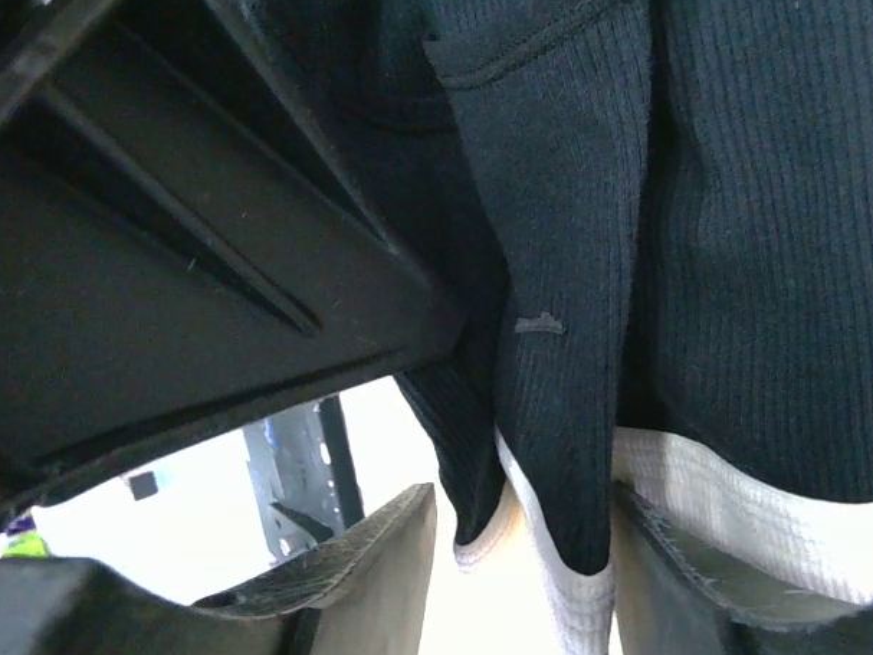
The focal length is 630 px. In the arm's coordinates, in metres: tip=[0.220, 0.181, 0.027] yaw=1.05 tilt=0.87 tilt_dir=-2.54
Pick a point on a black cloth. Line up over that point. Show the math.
Black cloth: pixel (619, 146)
Going straight down, the gripper lands at: (583, 455)
Offset right in the picture ≈ 0.022 m
Offset up in the picture ≈ 0.080 m
Picture right, in the arm's axes = (cos(yaw), sin(yaw)) = (cos(1.05), sin(1.05)) = (0.498, 0.867)
Picture up, in the arm's axes = (-sin(yaw), cos(yaw)) = (-0.867, 0.498)
Move = offset right × picture right + offset up × picture up = 0.022 × (0.498, 0.867) + 0.080 × (-0.867, 0.498) = (-0.058, 0.059) m
Target = tip + move = (0.220, 0.181) + (-0.058, 0.059) = (0.162, 0.240) m
Length of the move = √((-0.058)² + 0.059²) = 0.083 m
Lined up before moving (within 0.02 m)? 0.083 ≥ 0.02, so no
